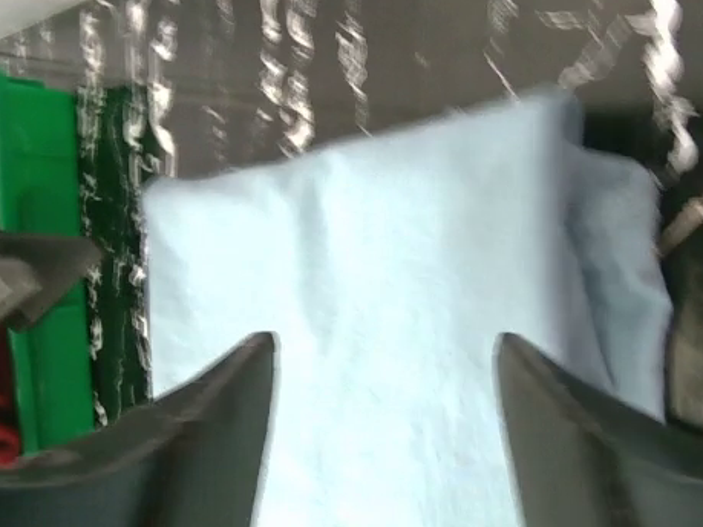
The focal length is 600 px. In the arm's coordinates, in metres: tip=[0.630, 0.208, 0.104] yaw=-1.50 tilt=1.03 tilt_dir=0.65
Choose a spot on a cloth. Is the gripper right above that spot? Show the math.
Cloth: pixel (388, 253)
Going straight down, the gripper lands at: (506, 318)
Error right in the picture ~ -0.055 m
Error up in the picture ~ 0.019 m
Picture right, in the arm's axes = (cos(yaw), sin(yaw)) = (cos(-1.50), sin(-1.50)) = (0.071, -0.997)
Picture up, in the arm's axes = (-sin(yaw), cos(yaw)) = (0.997, 0.071)
Move = error right * picture right + error up * picture up = -0.055 * (0.071, -0.997) + 0.019 * (0.997, 0.071) = (0.015, 0.056) m
New position = tip + move = (0.630, 0.208) + (0.015, 0.056) = (0.645, 0.264) m
Length of the move = sqrt(0.015**2 + 0.056**2) = 0.058 m
Lined up (within 0.02 m)? 0.058 >= 0.02, so no
